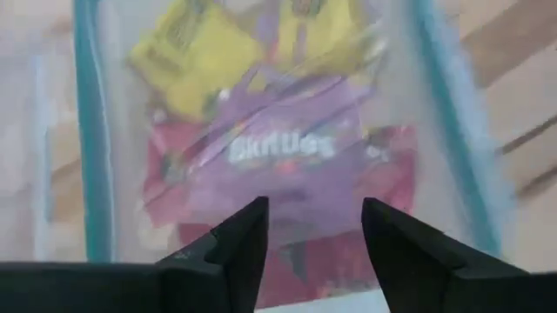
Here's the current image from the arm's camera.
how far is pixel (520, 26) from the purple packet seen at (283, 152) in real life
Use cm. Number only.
26.0
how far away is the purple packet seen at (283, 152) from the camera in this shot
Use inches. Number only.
9.2
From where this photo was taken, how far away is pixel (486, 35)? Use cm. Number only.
26.6
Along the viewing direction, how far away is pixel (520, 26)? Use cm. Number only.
26.8
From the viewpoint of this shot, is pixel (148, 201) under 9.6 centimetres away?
no
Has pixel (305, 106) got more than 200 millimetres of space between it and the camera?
yes
